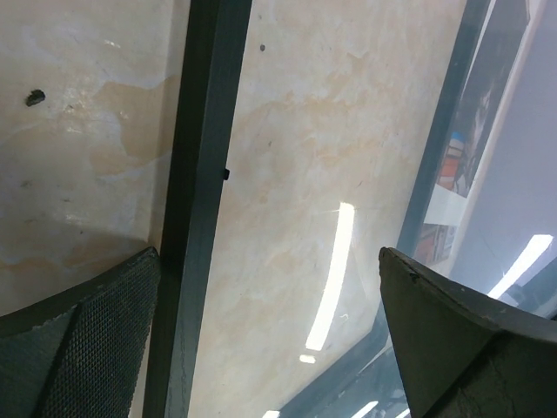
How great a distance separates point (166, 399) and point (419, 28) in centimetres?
29.8

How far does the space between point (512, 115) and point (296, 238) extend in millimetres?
728

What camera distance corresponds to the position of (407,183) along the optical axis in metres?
0.379

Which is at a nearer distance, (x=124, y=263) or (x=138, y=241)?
(x=124, y=263)

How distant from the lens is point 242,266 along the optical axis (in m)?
0.201

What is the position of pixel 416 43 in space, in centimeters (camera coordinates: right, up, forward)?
(10.6, 12.7, 29.1)

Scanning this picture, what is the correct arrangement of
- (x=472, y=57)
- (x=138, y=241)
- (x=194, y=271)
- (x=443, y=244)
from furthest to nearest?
(x=443, y=244), (x=472, y=57), (x=194, y=271), (x=138, y=241)

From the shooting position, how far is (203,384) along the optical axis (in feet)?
0.677

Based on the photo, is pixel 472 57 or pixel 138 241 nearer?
pixel 138 241

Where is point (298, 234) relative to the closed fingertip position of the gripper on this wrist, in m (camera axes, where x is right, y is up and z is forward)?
(0.016, 0.003, 0.088)

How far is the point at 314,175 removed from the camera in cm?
23.1

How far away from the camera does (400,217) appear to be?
0.398 meters

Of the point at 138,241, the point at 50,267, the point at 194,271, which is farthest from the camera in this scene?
the point at 194,271

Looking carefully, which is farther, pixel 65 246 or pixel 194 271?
pixel 194 271

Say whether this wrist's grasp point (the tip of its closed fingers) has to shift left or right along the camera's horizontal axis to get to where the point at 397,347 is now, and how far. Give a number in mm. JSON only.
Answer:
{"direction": "right", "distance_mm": 44}

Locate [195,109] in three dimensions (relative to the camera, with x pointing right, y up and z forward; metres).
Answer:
(-0.031, 0.037, 0.140)

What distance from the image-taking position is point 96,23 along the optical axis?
107 mm

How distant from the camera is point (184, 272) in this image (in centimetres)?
15.8

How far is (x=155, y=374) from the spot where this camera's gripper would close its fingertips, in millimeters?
78

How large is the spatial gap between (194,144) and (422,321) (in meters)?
0.099

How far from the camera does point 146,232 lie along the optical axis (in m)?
0.144

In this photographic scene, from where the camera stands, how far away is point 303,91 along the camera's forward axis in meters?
0.196

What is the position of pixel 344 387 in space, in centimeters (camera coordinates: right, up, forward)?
(7.4, -20.2, 42.5)

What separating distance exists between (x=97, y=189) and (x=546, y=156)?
85.7 cm

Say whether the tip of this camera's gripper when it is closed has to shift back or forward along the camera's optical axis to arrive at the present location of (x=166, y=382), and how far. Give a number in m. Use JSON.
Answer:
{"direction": "forward", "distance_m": 0.021}

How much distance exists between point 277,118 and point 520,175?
759 mm

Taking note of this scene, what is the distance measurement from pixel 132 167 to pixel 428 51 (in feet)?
0.920
